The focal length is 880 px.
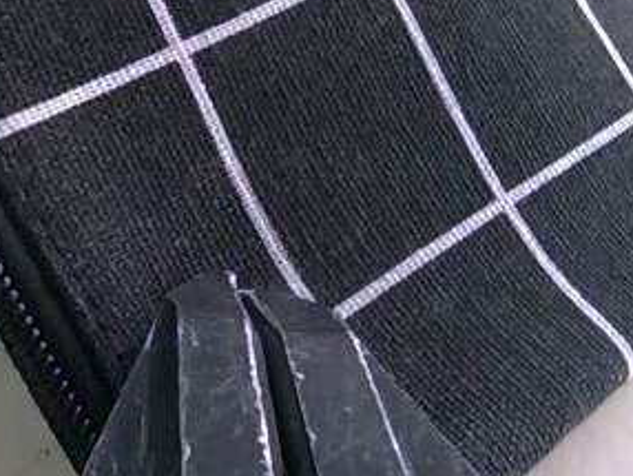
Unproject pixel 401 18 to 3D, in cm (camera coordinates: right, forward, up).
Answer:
(1.2, 13.1, 3.2)

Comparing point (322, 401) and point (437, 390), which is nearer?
point (322, 401)

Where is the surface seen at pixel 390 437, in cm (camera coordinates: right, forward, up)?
(0.5, 7.0, -1.5)

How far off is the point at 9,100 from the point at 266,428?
0.162ft

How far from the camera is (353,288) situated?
0.383 ft

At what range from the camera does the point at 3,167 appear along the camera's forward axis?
0.299 ft

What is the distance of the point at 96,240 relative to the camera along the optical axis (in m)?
0.095

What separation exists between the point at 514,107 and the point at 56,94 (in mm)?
74

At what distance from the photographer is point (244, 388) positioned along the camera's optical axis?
0.070 meters

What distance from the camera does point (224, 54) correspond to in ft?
0.368

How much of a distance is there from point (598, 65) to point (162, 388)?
4.32 inches

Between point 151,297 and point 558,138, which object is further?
point 558,138

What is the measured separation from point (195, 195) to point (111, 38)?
0.071 feet

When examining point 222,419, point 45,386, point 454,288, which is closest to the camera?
point 222,419

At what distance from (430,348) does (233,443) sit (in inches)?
2.38

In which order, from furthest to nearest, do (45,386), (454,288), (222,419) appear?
(454,288), (45,386), (222,419)

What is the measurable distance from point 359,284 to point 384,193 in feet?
0.046

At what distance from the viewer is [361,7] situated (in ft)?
0.417

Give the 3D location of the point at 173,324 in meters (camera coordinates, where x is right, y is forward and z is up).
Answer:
(-0.013, 0.078, -0.008)

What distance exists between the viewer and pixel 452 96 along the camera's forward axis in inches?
5.27

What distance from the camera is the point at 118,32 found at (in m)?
0.103

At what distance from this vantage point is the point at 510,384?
12.8 centimetres
